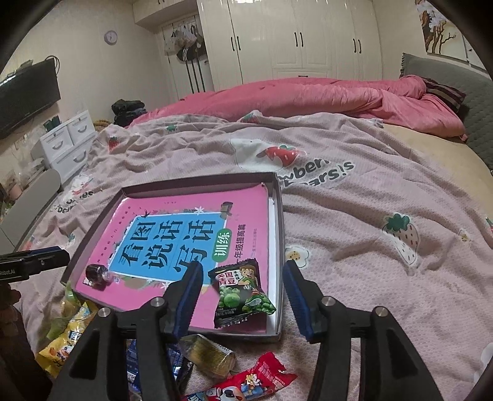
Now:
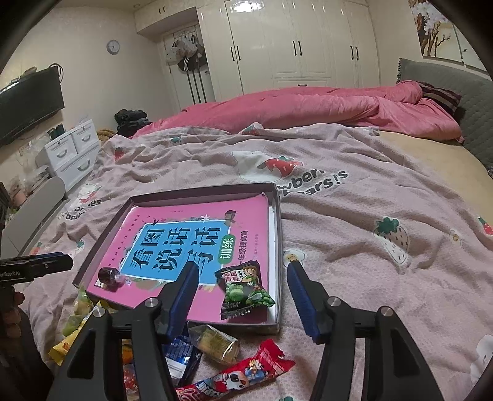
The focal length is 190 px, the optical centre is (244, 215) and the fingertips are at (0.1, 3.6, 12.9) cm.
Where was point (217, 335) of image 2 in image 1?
[210, 347]
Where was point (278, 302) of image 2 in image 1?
[279, 308]
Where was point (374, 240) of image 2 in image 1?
[383, 238]
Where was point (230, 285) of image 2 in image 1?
[225, 289]
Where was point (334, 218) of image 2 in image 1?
[340, 213]
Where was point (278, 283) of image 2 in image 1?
[279, 285]
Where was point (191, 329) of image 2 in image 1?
[181, 339]
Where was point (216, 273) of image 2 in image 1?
[210, 273]
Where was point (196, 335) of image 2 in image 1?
[186, 345]
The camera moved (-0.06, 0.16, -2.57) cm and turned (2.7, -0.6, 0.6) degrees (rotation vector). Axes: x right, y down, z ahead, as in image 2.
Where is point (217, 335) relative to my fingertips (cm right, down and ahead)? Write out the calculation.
Match in image 1: (210, 347)
Lens distortion: too large to triangulate
Depth by eye ≈ 13.6 cm
Right of the camera ≈ -2.3 cm
Down from the camera ≈ 10.1 cm
From the fingertips = (right, down, depth) − fingertips = (-2.3, 10.1, 13.6) − (0.1, 3.6, 12.9) = (-2.4, 6.5, 0.7) cm
Between the fingers? no
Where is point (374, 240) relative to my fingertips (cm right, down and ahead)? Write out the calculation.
Match in image 1: (383, 238)
Lens distortion: too large to triangulate
Depth by eye ≈ 20.0 cm
Right of the camera ≈ 16.7 cm
Down from the camera ≈ 3.1 cm
From the fingertips = (right, down, depth) − fingertips = (16.7, 3.1, 20.0) − (0.1, 3.6, 12.9) = (16.6, -0.5, 7.1) cm
Between the fingers? no
